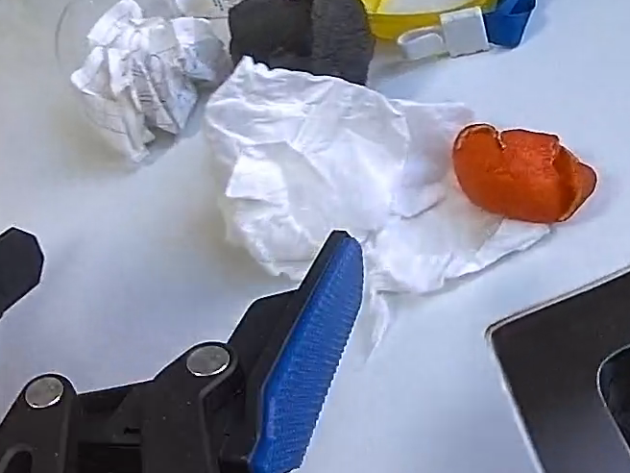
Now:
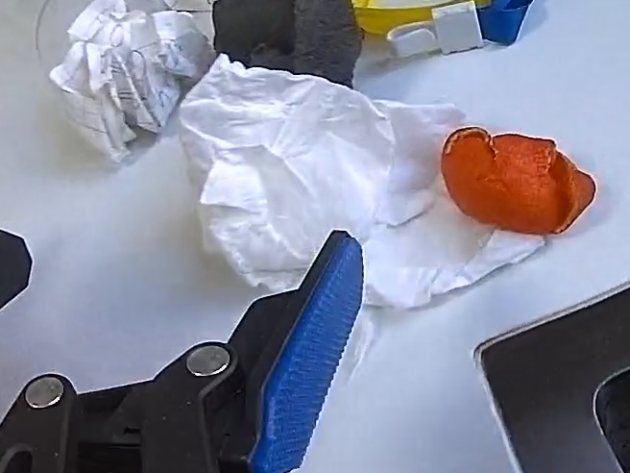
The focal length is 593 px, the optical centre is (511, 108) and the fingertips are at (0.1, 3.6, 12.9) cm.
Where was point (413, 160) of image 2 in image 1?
[426, 155]
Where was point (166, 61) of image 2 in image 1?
[185, 65]
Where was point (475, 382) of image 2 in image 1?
[487, 361]
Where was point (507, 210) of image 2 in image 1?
[515, 200]
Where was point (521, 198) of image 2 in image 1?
[528, 189]
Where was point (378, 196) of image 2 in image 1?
[393, 189]
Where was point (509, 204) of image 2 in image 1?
[517, 194]
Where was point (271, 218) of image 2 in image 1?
[292, 210]
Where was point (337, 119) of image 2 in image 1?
[355, 117]
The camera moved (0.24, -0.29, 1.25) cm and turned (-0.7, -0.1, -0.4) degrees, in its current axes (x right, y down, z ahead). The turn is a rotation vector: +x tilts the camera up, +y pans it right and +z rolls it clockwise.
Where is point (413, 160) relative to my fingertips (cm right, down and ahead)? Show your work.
Match in image 1: (426, 155)
Lens distortion: small
Corrected for the turn = (426, 155) rotated by (0.7, 0.1, 0.4) degrees = (427, 147)
Shift in x = 427 - 413 = 14 px
Pixels from centre = 427 - 511 = -84 px
Depth = (focal length * move right - pixels from centre * move ahead) / shift = (593 * 0.24 - (-84) * 1.25) / 14 = (142.32 - (-105)) / 14 = 247.32 / 14 = 17.7 cm
Right of the camera = (x - centre x) * depth / focal length = (413 - 511) * 17.7 / 593 = -2.9 cm
Down from the camera = (y - centre y) * depth / focal length = (160 - 108) * 17.7 / 593 = 1.6 cm
Offset = (right, down, depth) - fingertips = (-2.9, 1.6, 17.7) - (0.1, 3.6, 12.9) = (-3.0, -2.0, 4.8) cm
Would the fingertips close on that exact spot? no
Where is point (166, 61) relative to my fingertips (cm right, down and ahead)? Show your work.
Match in image 1: (185, 65)
Lens distortion: too large to triangulate
Estimated depth: about 21.8 cm
Right of the camera: about -14.5 cm
Down from the camera: about -2.0 cm
Offset = (right, down, depth) - fingertips = (-14.5, -2.0, 21.8) - (0.1, 3.6, 12.9) = (-14.6, -5.6, 8.9) cm
Would the fingertips close on that exact spot? no
